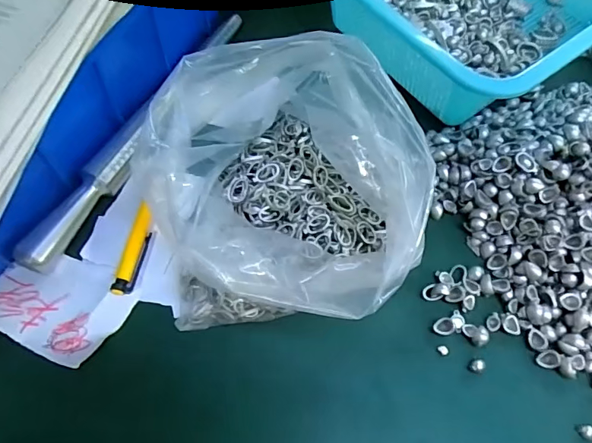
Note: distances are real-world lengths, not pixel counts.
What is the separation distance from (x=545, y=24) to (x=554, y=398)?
316mm

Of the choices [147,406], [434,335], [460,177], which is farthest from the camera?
[460,177]

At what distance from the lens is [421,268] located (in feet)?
0.933

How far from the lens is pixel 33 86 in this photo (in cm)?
18.6

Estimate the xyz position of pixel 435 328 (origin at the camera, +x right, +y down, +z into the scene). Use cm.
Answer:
(8.3, 6.3, 26.4)

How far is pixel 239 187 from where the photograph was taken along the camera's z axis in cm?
27.7

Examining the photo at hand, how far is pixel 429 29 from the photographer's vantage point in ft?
1.202

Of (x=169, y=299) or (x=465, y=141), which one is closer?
(x=169, y=299)

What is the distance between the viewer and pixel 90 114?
0.898ft

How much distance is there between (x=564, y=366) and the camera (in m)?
0.256

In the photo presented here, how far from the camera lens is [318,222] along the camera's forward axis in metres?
0.271

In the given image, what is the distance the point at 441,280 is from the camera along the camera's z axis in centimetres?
27.9

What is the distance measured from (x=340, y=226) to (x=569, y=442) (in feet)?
0.574

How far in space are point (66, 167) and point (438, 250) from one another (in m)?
0.234

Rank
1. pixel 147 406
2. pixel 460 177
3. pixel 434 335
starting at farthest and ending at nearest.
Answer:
pixel 460 177, pixel 434 335, pixel 147 406

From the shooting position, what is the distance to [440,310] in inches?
10.79

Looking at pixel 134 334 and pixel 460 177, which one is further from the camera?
pixel 460 177

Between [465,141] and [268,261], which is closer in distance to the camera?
[268,261]

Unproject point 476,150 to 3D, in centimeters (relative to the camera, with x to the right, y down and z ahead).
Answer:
(12.4, -4.9, 30.6)

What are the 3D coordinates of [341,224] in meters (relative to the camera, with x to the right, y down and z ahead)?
(0.028, 0.002, 0.270)

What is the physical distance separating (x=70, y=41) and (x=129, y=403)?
0.585 feet

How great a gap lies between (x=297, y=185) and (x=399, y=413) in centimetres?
14.3

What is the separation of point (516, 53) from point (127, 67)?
0.303 meters
